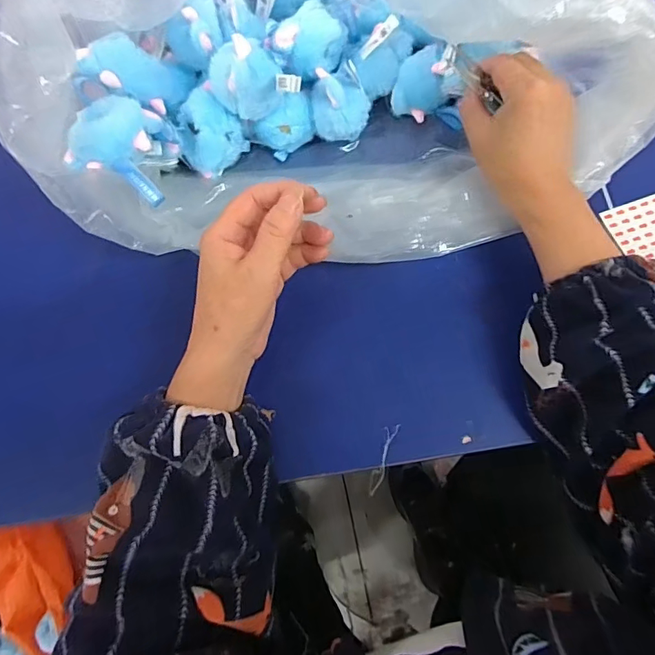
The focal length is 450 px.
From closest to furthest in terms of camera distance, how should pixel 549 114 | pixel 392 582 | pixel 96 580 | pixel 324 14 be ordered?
pixel 96 580
pixel 549 114
pixel 324 14
pixel 392 582

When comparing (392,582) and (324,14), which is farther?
(392,582)

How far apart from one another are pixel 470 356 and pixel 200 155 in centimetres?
27.2

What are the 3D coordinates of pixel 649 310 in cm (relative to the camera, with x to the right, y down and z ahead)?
(21.3, -1.1, 30.0)

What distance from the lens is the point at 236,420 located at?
0.288 m

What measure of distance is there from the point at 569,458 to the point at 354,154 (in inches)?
11.86

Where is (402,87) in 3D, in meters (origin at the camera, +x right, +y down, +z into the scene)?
(0.066, -0.210, 0.398)

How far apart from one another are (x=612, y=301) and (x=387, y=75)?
26.2cm

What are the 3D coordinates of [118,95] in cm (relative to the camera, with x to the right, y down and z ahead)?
(-15.3, -17.0, 33.2)

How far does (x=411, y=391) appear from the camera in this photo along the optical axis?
0.355 m

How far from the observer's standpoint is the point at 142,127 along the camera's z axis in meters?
0.327

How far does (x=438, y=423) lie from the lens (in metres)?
0.350

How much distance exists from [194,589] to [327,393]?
0.513 feet

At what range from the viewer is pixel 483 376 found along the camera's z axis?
361 mm

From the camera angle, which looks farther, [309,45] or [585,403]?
[309,45]

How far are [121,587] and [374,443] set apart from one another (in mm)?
185

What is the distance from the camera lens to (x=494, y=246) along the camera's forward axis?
37.5 centimetres

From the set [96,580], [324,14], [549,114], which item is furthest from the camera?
[324,14]

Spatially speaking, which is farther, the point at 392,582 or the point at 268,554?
the point at 392,582

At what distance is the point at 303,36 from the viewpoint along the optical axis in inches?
13.69

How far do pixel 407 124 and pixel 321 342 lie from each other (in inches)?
8.70

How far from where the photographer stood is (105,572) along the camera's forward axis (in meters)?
0.260

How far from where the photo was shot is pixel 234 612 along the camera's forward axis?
28.0 cm
